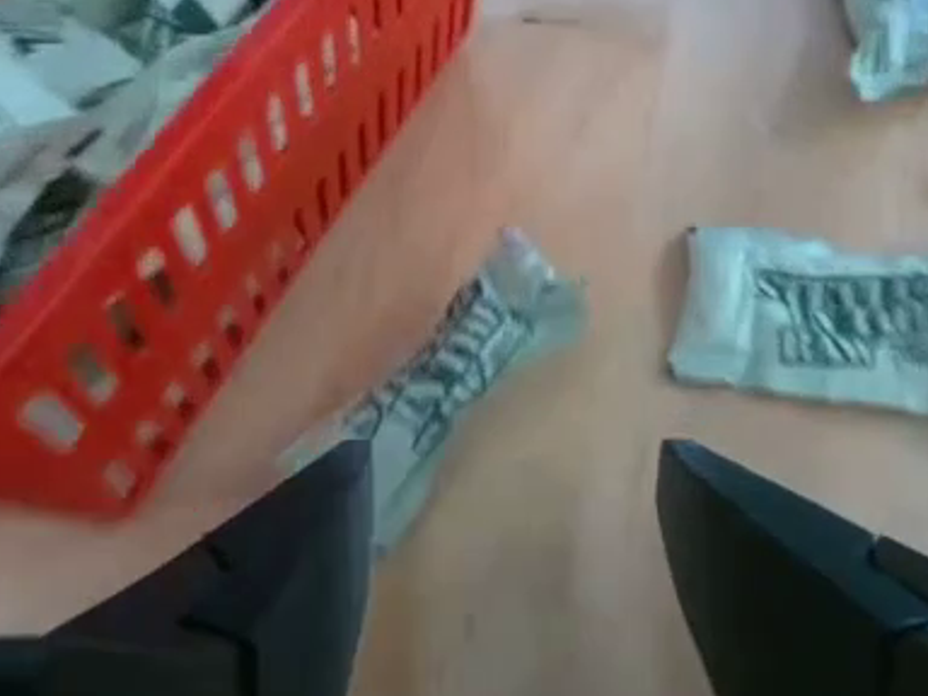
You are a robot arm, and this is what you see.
> Would the tool's pointing direction hit within 2 centimetres of the stray packet near (x=820, y=325)?
no
> need to line the fingers up with the red basket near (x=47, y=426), which way, left or right? Tell me briefly.
I'd say left.
